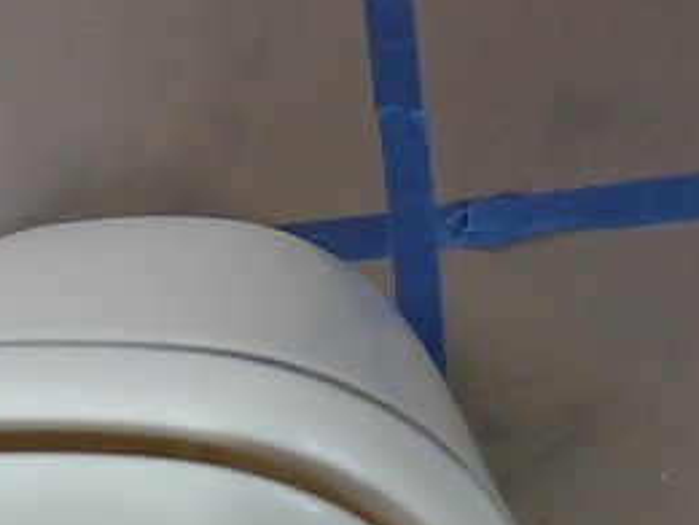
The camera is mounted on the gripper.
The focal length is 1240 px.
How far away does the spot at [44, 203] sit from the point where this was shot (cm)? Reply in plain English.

The spot at [44, 203] appears at a camera distance of 26.7 centimetres.

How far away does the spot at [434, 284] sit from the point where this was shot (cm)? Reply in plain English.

The spot at [434, 284] appears at a camera distance of 27.4 centimetres.

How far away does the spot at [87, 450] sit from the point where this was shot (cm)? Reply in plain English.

The spot at [87, 450] appears at a camera distance of 13.8 centimetres.

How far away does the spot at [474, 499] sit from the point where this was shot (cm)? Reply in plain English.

The spot at [474, 499] appears at a camera distance of 15.0 centimetres.

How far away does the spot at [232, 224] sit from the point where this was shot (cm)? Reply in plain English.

The spot at [232, 224] appears at a camera distance of 25.9 centimetres.

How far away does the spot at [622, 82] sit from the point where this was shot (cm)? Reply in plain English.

The spot at [622, 82] appears at a camera distance of 26.6 centimetres.

